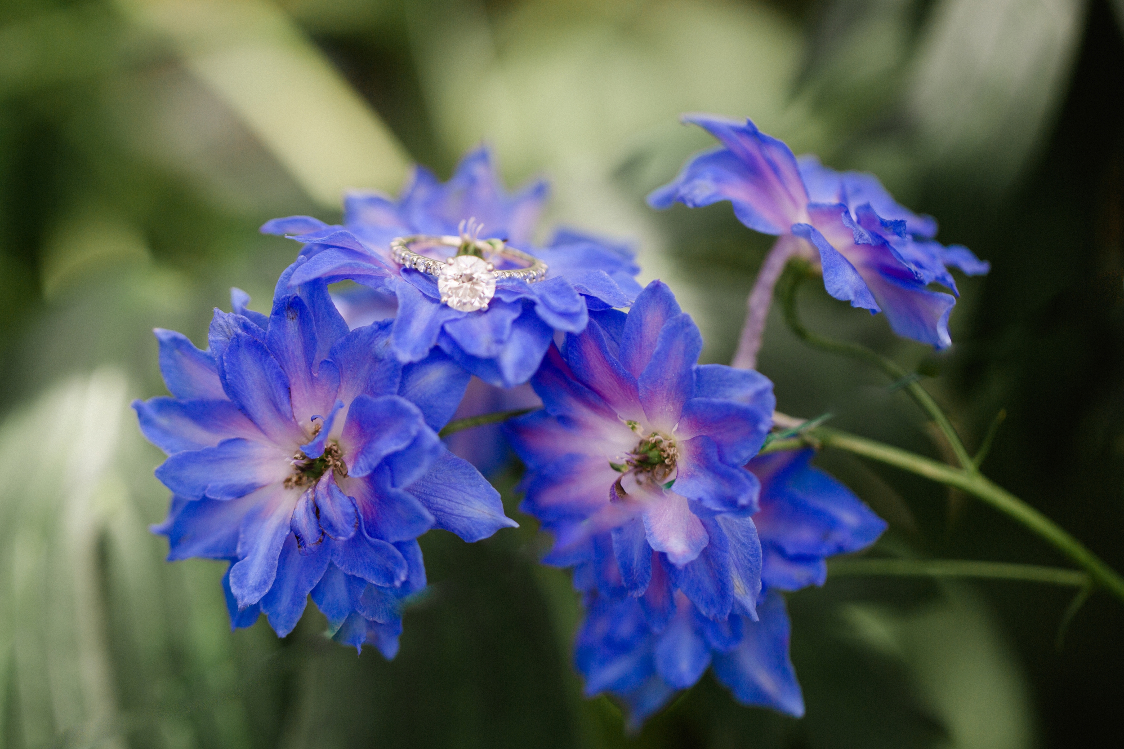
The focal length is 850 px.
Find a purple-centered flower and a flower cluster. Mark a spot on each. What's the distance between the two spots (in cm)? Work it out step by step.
Purple-centered flower: at (311, 462), depth: about 10.6 cm
Flower cluster: at (599, 433), depth: about 11.0 cm
Difference across the image: about 3.6 cm
Depth difference = 11.0 - 10.6 = 0.4 cm
Distance = sqrt(difference across the image^2 + depth difference^2) = sqrt(3.6^2 + 0.4^2) = 3.6 cm
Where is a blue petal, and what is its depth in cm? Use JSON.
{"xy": [741, 176], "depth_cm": 12.3}
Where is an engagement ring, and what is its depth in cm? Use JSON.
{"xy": [466, 265], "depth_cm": 10.9}
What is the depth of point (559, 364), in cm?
10.7
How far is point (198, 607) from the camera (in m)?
0.167
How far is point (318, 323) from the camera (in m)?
0.104
